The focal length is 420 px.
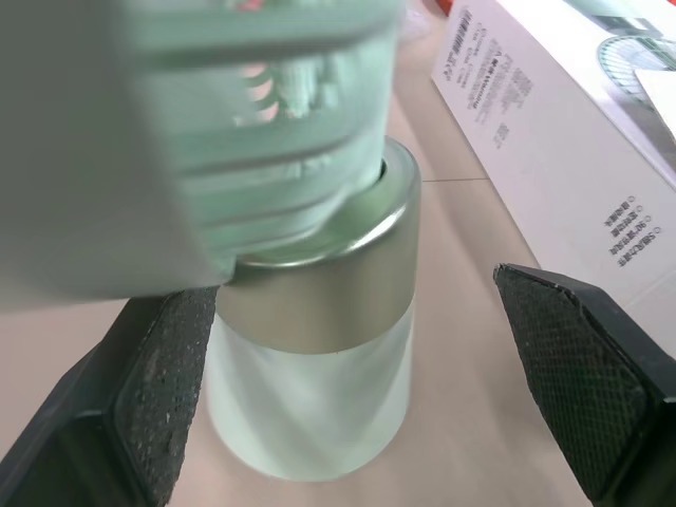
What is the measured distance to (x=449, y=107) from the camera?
333mm

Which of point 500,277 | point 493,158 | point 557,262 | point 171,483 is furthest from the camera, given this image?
point 493,158

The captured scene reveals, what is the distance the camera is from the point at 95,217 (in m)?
0.062

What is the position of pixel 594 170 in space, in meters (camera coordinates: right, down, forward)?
(0.116, -0.037, 0.189)

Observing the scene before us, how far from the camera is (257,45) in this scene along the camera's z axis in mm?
62

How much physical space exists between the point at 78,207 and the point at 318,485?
127 millimetres

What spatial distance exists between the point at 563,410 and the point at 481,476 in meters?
0.102

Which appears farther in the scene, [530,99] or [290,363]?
[530,99]

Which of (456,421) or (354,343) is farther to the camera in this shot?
(456,421)

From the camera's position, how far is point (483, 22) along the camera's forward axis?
26.1cm

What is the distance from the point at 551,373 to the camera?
3.13 inches

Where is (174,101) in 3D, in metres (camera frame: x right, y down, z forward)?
(-0.024, -0.022, 0.060)

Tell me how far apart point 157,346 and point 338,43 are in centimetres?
5.8

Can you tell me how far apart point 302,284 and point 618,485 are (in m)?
0.064

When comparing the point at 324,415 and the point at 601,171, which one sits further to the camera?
the point at 601,171

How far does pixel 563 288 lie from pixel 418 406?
112 mm

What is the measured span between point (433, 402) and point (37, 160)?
0.162m

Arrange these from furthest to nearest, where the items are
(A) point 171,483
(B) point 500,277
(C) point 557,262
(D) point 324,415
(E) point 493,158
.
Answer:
1. (E) point 493,158
2. (C) point 557,262
3. (D) point 324,415
4. (B) point 500,277
5. (A) point 171,483

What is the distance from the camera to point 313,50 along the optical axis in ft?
0.217

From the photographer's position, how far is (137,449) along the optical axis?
0.060 m

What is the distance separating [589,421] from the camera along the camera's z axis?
69mm

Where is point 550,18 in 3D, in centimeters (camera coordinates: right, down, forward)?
(12.3, -13.7, 24.2)

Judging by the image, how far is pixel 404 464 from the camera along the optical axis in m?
0.157
